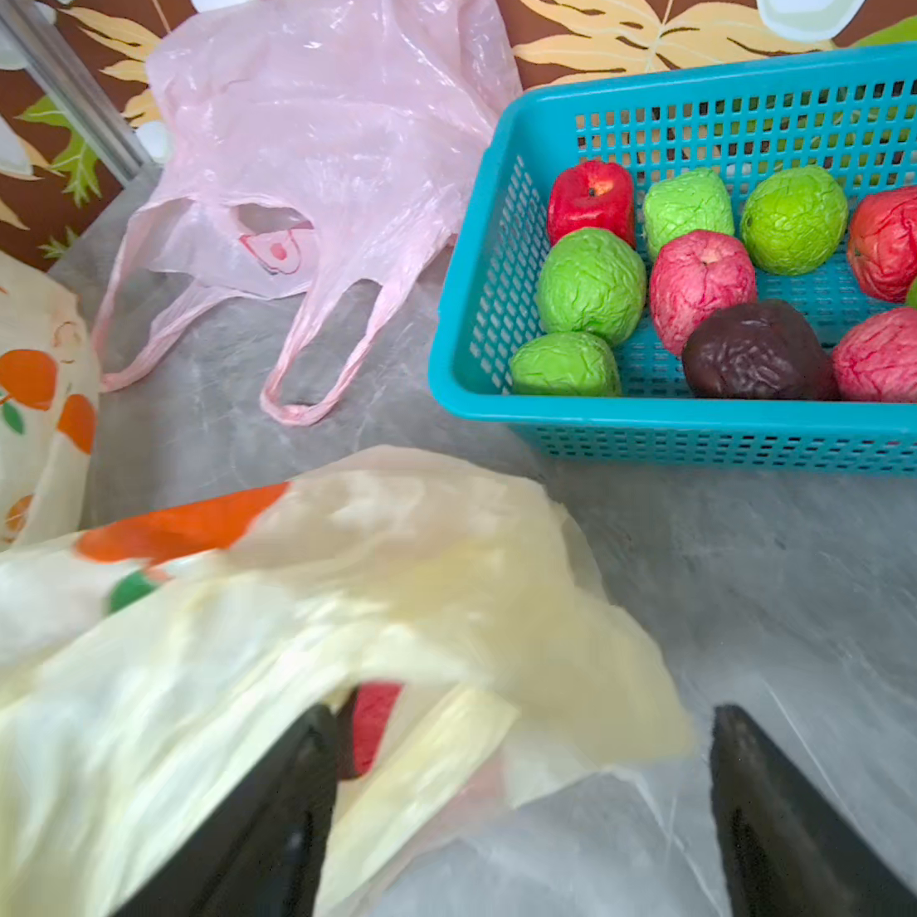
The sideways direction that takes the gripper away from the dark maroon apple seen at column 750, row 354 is left.
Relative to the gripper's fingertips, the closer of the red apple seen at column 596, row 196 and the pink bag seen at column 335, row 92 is the red apple.
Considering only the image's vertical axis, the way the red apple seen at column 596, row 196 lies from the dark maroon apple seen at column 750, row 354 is up.
